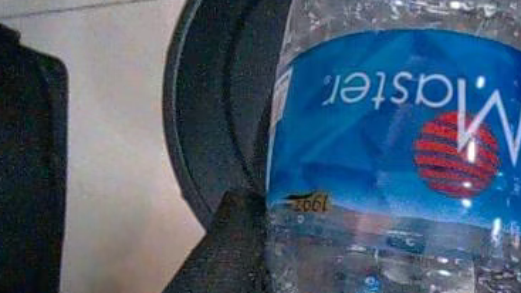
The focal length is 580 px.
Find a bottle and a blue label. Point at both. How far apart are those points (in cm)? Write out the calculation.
Bottle: pixel (423, 57), depth ~ 7.6 cm
Blue label: pixel (402, 124), depth ~ 7.4 cm
Gap in the image plane ~ 0.9 cm
Depth gap = 7.6 - 7.4 = 0.2 cm
Total distance = sqrt(gap in the image plane**2 + depth gap**2) = sqrt(0.9**2 + 0.2**2) = 0.9 cm
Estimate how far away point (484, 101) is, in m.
0.075
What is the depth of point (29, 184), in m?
0.612
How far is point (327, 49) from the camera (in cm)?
8.2
